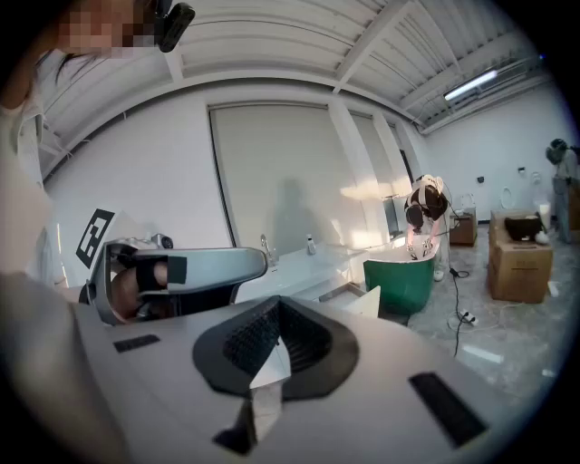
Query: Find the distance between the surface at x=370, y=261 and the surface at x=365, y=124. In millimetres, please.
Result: 2226 millimetres
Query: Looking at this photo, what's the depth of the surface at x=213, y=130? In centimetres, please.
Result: 108.0 centimetres
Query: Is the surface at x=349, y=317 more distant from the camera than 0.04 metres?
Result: yes
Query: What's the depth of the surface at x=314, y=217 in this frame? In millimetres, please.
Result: 1330 millimetres
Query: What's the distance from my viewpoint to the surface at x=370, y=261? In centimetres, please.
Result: 82.1 centimetres
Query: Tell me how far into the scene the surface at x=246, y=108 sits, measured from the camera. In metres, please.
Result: 1.181 metres
